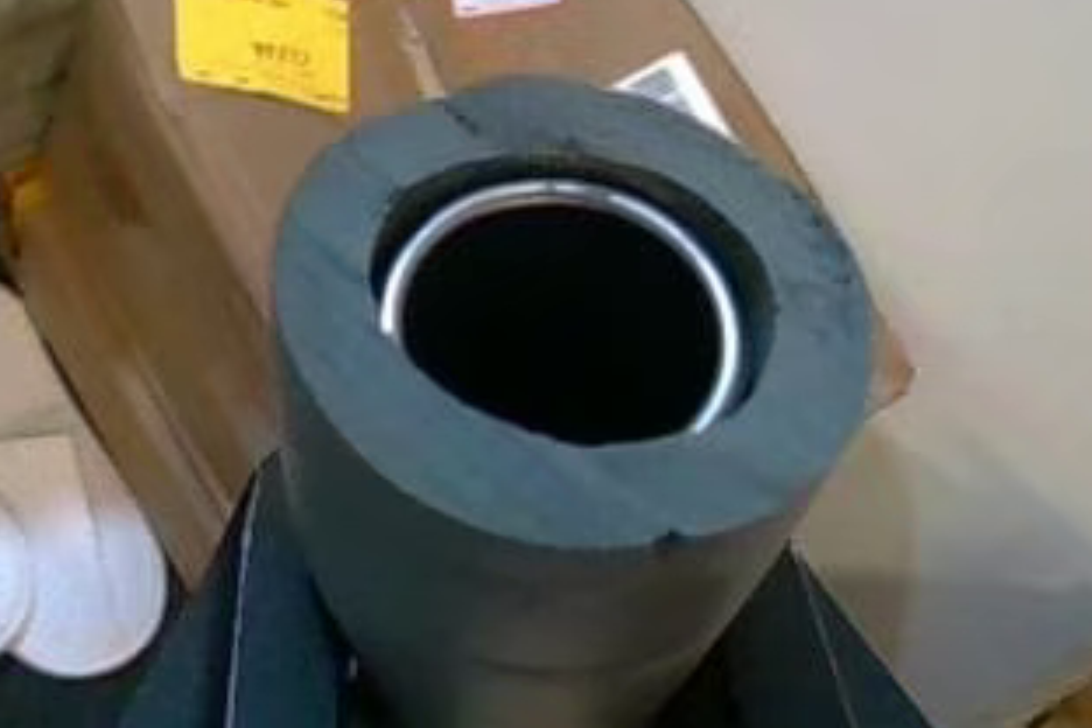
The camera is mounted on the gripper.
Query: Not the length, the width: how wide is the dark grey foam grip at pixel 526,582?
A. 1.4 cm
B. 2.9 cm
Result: B
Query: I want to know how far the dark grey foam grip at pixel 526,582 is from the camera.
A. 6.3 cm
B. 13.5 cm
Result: A
